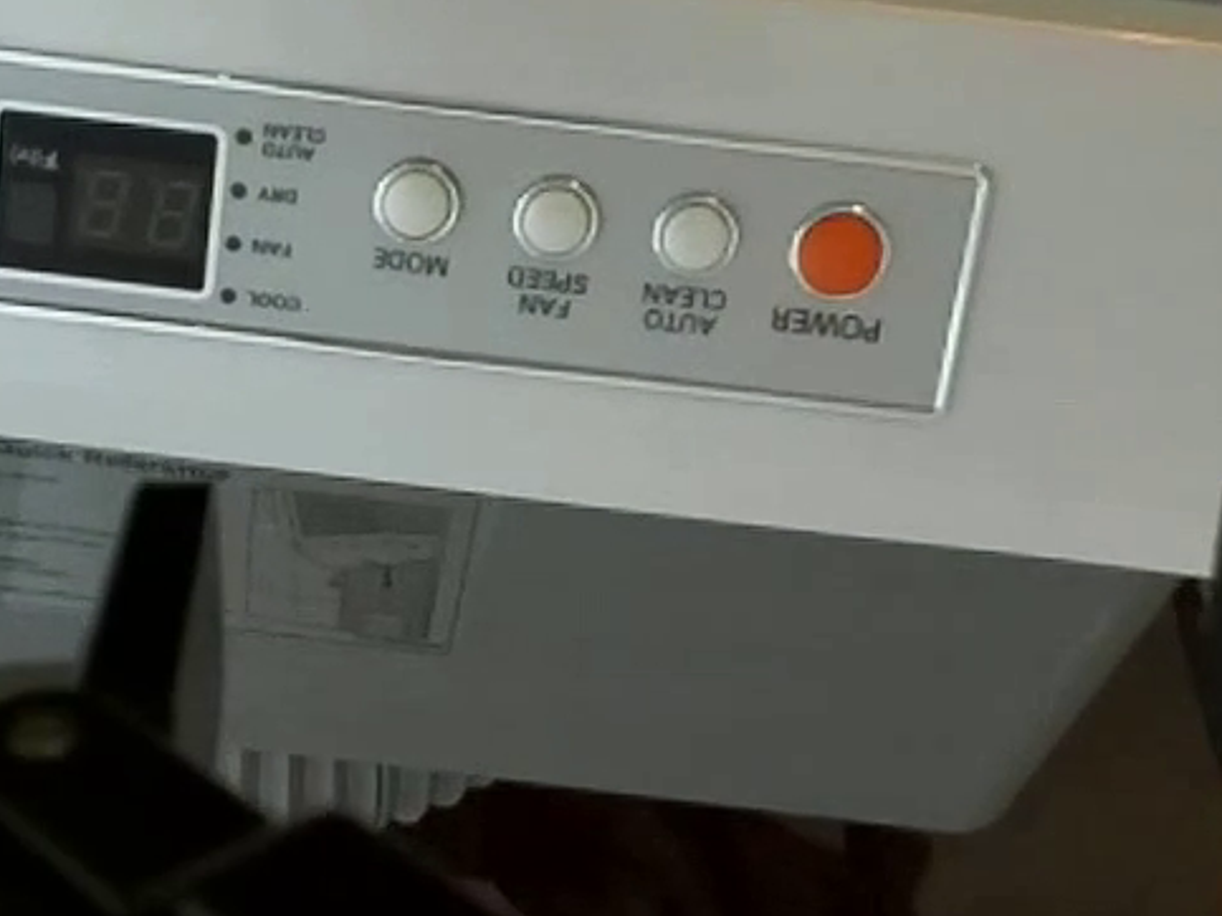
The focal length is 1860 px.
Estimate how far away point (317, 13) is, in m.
0.33
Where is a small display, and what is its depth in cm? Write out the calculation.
Location: (102, 183)
Opposite edges: (93, 278), (112, 122)
Size in the image = √((112 − 93)² + (278 − 122)²) = 157 px
True size ≈ 3.0 cm
Depth = focal length × true size / size in the image = 1860 × 3.0 / 157 = 35.5 cm
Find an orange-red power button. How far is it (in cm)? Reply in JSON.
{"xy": [833, 241], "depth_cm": 33.7}
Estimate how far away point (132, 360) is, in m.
0.35
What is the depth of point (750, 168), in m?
0.33
